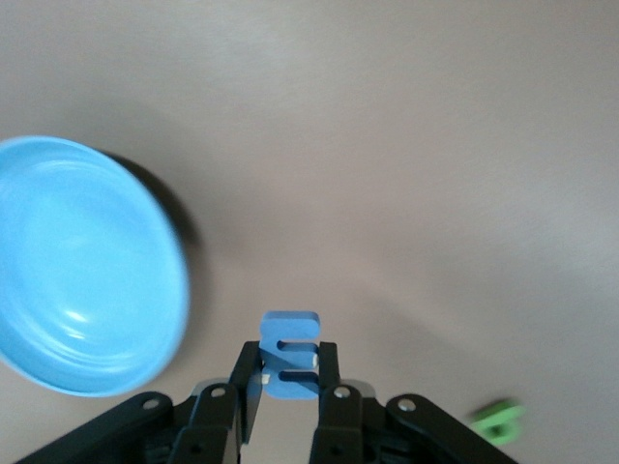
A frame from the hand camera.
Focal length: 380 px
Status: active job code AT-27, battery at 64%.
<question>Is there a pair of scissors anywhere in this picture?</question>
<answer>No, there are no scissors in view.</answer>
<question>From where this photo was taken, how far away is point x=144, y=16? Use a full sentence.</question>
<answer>Seen from the camera, point x=144, y=16 lies at a depth of 250 mm.</answer>
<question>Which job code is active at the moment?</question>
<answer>The active job code is AT-27.</answer>
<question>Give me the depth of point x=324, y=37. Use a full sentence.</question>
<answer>The depth of point x=324, y=37 is 234 mm.</answer>
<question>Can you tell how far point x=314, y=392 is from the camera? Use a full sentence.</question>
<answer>Point x=314, y=392 has a depth from the camera of 149 mm.</answer>
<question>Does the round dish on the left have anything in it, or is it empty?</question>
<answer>The round dish is empty.</answer>
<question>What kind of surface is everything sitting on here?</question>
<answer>It's a plain, smooth, greyish-beige surface.</answer>
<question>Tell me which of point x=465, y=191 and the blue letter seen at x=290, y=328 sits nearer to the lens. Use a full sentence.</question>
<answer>Looking at point x=465, y=191 and the blue letter seen at x=290, y=328, the camera sits closer to the blue letter seen at x=290, y=328.</answer>
